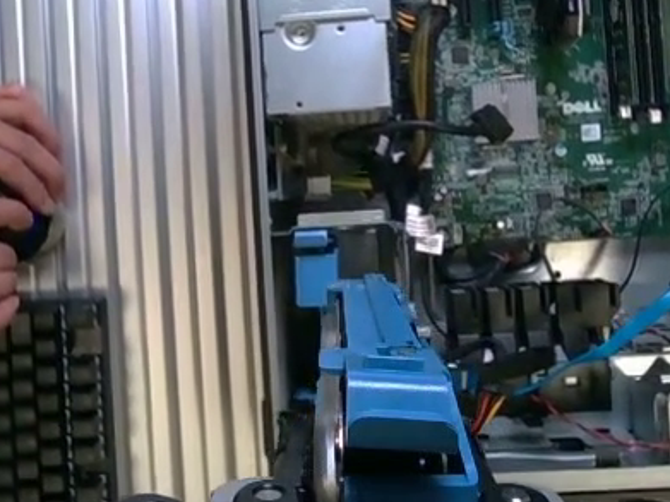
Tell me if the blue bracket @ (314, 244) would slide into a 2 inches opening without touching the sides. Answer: yes
